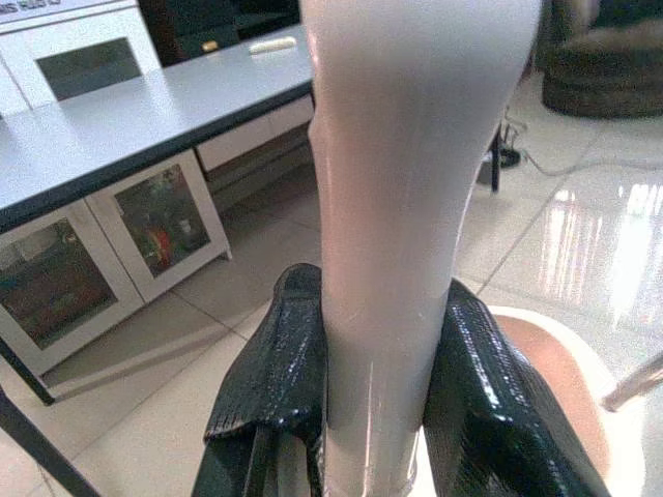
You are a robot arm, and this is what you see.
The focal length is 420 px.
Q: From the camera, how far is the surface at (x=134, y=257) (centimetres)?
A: The surface at (x=134, y=257) sits 121.4 cm from the camera.
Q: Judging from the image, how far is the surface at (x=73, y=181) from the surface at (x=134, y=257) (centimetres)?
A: The distance of the surface at (x=73, y=181) from the surface at (x=134, y=257) is about 78.0 cm.
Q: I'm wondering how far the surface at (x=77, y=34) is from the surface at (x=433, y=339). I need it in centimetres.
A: The distance of the surface at (x=433, y=339) from the surface at (x=77, y=34) is about 124.2 cm.
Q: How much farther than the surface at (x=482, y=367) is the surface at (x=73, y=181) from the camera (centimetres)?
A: Relative to the surface at (x=482, y=367), the surface at (x=73, y=181) is further back by 42.7 cm.
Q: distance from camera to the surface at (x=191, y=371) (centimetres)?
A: The depth at the surface at (x=191, y=371) is 107.0 cm.
